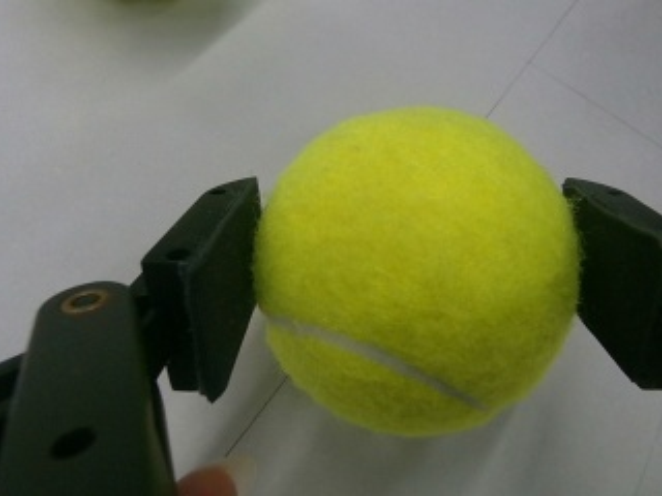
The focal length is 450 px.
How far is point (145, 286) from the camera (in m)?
0.074
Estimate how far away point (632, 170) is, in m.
0.159
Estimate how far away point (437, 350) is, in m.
0.077
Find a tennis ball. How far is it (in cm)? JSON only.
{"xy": [414, 261], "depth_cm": 7.6}
